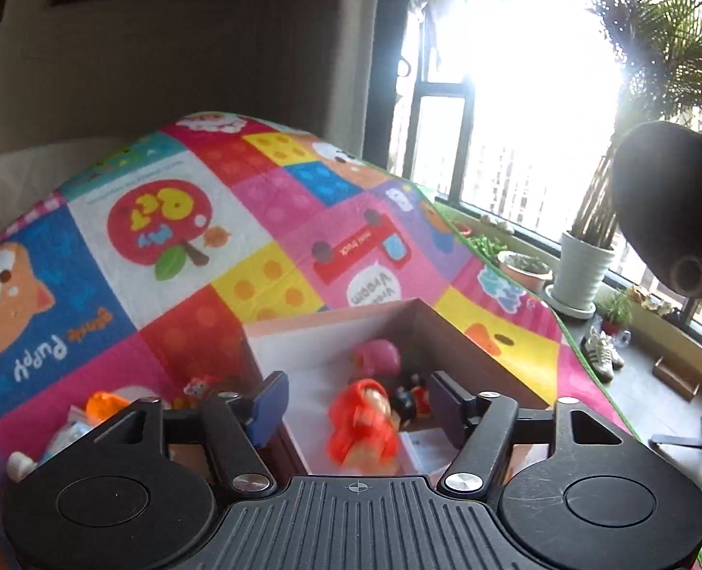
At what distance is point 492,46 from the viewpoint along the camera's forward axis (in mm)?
2131

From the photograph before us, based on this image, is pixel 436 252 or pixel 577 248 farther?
pixel 577 248

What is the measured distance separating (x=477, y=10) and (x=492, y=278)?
2.64 meters

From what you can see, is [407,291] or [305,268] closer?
[305,268]

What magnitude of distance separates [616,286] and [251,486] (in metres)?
2.28

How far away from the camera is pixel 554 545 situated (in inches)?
1.58

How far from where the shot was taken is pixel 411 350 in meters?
0.38

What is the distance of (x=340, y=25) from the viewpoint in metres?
0.59

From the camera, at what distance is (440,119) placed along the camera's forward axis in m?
2.83

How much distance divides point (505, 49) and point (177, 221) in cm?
269.6

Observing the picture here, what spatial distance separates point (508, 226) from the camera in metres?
2.31

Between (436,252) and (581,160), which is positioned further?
(581,160)

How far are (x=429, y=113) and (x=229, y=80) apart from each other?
2337mm

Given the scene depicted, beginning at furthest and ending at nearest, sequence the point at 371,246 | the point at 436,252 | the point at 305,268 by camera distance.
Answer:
the point at 436,252, the point at 371,246, the point at 305,268

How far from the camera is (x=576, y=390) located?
0.37 m

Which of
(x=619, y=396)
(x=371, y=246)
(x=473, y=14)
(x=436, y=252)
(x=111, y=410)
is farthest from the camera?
(x=473, y=14)

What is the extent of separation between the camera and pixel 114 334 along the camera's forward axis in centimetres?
29.9

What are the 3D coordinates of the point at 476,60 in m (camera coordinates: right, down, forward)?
(0.944, -1.715, 2.246)

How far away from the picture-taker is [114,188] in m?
0.38

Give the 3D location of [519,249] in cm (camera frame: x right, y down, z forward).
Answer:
(112.0, -23.8, 222.3)

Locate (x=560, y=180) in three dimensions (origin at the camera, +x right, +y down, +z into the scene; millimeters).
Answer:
(1418, -715, 2091)

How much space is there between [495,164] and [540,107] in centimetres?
60.7

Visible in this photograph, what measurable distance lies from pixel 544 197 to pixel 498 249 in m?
0.58
